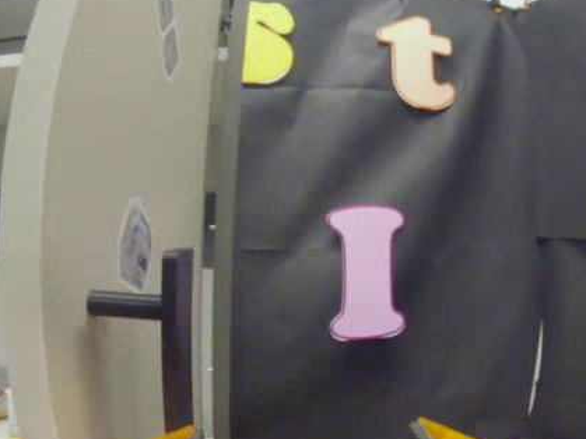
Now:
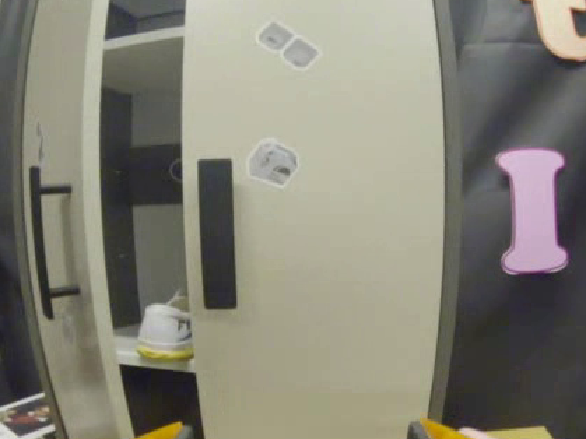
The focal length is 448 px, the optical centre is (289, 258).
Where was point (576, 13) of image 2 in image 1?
[438, 58]
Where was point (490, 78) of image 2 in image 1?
[330, 128]
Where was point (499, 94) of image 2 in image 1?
[338, 145]
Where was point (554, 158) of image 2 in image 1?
[393, 216]
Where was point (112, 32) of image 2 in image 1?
out of view
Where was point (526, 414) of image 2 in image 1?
out of view
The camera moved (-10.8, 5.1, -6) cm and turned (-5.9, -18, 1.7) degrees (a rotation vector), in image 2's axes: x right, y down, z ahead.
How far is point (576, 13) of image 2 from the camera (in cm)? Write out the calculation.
Match in image 1: (438, 58)
Lens distortion: too large to triangulate
Depth ≈ 76.6 cm
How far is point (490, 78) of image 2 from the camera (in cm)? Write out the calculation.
Match in image 1: (330, 128)
Lens distortion: too large to triangulate
Depth ≈ 86.2 cm
